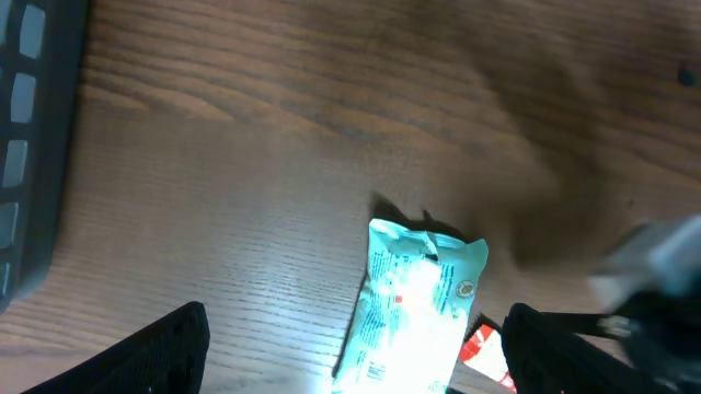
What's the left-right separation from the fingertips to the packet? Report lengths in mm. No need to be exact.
Right 42 millimetres

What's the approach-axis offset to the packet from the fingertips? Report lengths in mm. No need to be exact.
109 millimetres

